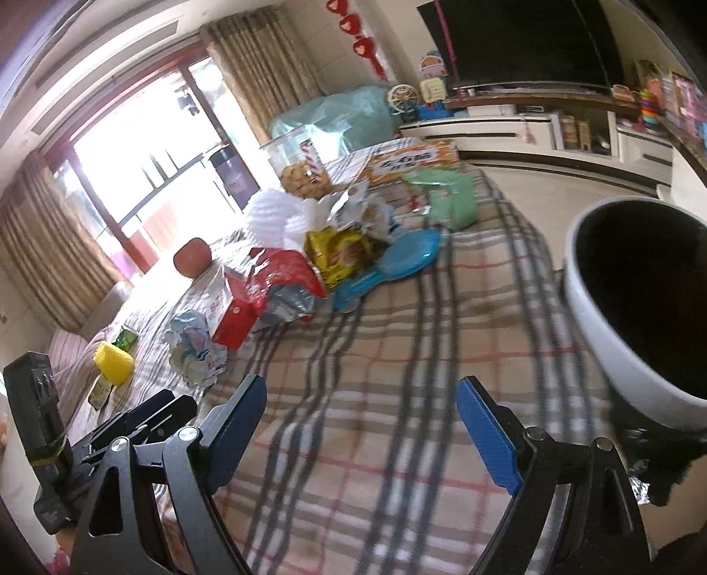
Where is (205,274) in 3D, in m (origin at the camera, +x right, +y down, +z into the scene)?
(-0.307, -0.058, 0.483)

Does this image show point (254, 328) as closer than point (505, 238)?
No

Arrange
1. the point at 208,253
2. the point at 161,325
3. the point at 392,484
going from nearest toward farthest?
the point at 392,484, the point at 161,325, the point at 208,253

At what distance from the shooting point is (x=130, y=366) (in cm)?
35.4

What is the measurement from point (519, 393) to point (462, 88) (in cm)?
187.6

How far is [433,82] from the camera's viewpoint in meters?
1.358

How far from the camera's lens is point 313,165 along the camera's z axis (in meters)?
0.445

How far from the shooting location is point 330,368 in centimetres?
18.3

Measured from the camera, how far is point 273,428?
0.535 ft

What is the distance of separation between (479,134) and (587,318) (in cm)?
169.9

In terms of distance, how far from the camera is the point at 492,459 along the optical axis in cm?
7.0

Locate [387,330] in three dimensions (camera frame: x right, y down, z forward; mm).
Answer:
(20, 19, 192)

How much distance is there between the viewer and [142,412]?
0.559 ft

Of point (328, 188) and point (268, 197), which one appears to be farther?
point (328, 188)

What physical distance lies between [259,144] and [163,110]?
1.597 metres

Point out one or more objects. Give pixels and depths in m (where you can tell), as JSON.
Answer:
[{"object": "trash bin", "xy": [619, 319]}, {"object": "red carton", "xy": [248, 305], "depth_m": 0.218}, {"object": "crumpled wrapper", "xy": [195, 350], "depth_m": 0.216}, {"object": "yellow packet", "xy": [340, 252], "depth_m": 0.222}]

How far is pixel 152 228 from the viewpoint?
2458mm

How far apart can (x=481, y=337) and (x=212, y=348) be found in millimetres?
223
